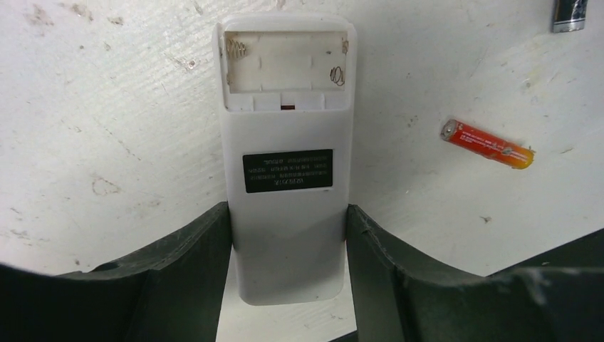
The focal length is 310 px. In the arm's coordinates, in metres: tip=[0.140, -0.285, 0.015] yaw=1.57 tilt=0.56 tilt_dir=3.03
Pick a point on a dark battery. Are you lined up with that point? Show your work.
Dark battery: at (567, 25)
Going straight down, the gripper lands at: (289, 209)
Error right in the picture ≈ 0.117 m
Error up in the picture ≈ 0.082 m
Picture right, in the arm's axes = (cos(yaw), sin(yaw)) = (cos(1.57), sin(1.57)) = (0.001, 1.000)
Picture up, in the arm's axes = (-sin(yaw), cos(yaw)) = (-1.000, 0.001)
Move = error right × picture right + error up × picture up = 0.117 × (0.001, 1.000) + 0.082 × (-1.000, 0.001) = (-0.082, 0.117) m
Target = tip + move = (0.140, -0.285) + (-0.082, 0.117) = (0.058, -0.168) m
Length of the move = √((-0.082)² + 0.117²) = 0.143 m
Lined up (within 0.02 m)? 0.143 ≥ 0.02, so no
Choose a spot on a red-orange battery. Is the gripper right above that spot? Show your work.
Red-orange battery: at (462, 135)
Going straight down, the gripper lands at: (289, 209)
Error right in the picture ≈ 0.079 m
Error up in the picture ≈ 0.036 m
Picture right, in the arm's axes = (cos(yaw), sin(yaw)) = (cos(1.57), sin(1.57)) = (0.001, 1.000)
Picture up, in the arm's axes = (-sin(yaw), cos(yaw)) = (-1.000, 0.001)
Move = error right × picture right + error up × picture up = 0.079 × (0.001, 1.000) + 0.036 × (-1.000, 0.001) = (-0.036, 0.079) m
Target = tip + move = (0.140, -0.285) + (-0.036, 0.079) = (0.104, -0.206) m
Length of the move = √((-0.036)² + 0.079²) = 0.087 m
Lined up (within 0.02 m)? 0.087 ≥ 0.02, so no
